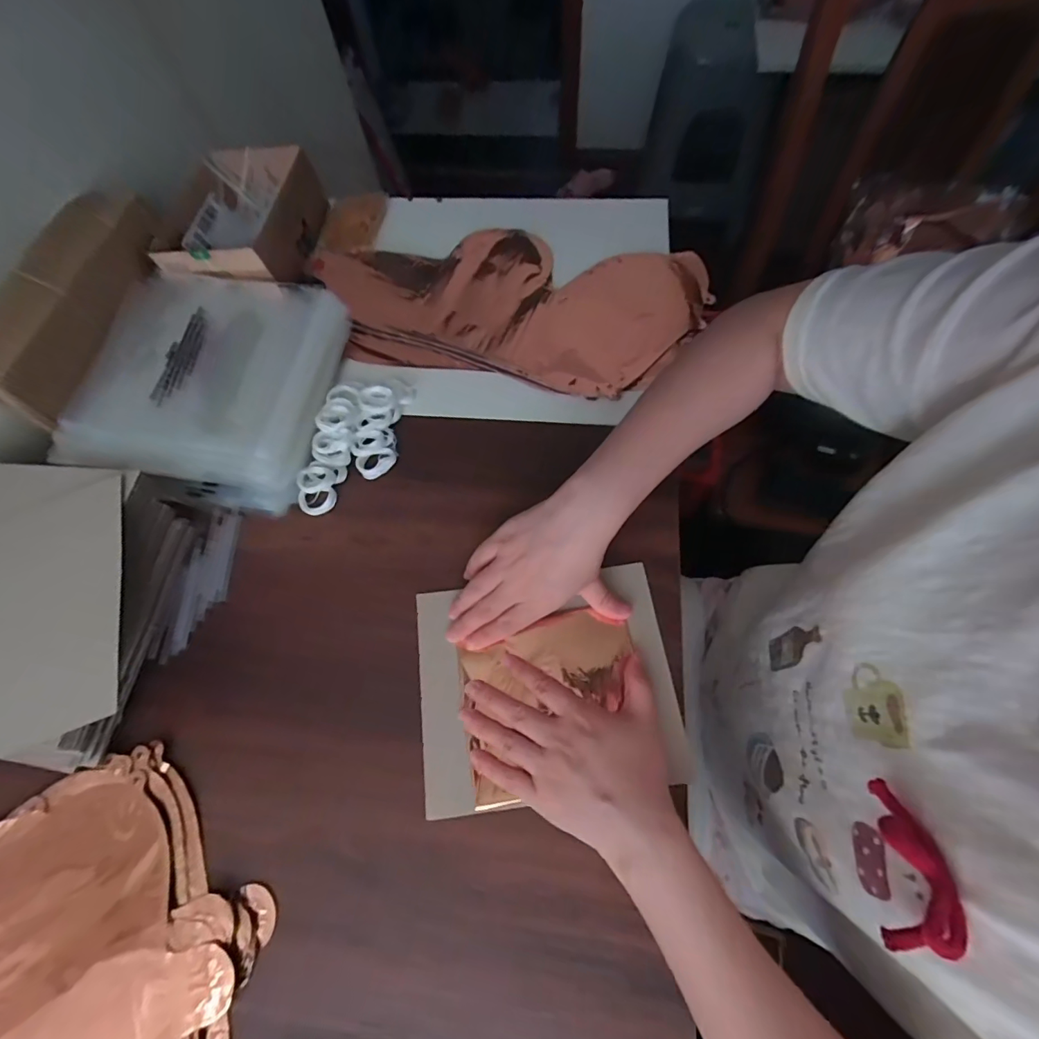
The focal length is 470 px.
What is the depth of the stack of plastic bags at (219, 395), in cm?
46.0
